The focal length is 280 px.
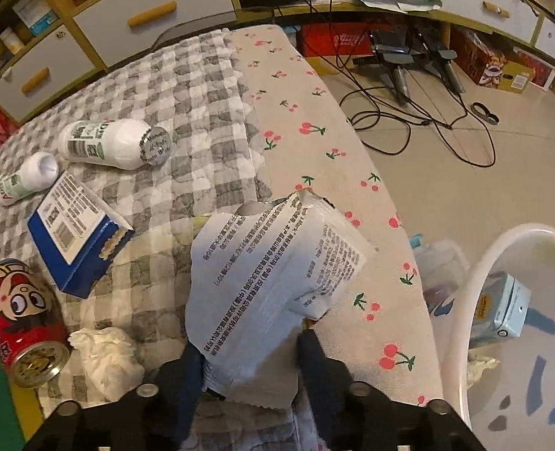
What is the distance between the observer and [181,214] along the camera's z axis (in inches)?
6.19

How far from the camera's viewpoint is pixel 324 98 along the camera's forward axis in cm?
19.7

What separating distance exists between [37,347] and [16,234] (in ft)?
0.532

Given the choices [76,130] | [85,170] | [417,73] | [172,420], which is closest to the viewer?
[172,420]

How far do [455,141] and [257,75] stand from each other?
1.822 feet

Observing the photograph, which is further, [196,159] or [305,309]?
[196,159]

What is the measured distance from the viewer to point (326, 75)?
26.69 inches

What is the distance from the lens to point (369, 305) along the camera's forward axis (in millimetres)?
128

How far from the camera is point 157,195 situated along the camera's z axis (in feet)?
0.547

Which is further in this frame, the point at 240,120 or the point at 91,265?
the point at 240,120

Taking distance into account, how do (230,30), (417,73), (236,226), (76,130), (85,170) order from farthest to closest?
1. (417,73)
2. (230,30)
3. (85,170)
4. (76,130)
5. (236,226)

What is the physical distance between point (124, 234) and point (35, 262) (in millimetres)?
112

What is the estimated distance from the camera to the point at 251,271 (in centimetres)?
10.0

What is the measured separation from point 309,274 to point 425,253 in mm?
280

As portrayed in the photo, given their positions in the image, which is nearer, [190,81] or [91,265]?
[91,265]

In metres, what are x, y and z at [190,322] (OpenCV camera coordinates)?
(-0.033, 0.037, 0.097)

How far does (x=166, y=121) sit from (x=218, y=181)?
0.279ft

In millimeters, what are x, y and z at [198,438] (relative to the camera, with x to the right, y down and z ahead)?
(-37, 102, 101)

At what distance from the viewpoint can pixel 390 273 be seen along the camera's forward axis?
13.3 centimetres

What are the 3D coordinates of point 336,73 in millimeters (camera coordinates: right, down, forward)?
(169, -426, 676)

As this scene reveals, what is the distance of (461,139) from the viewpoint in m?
0.548

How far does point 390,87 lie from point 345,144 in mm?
625

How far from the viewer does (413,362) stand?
111mm
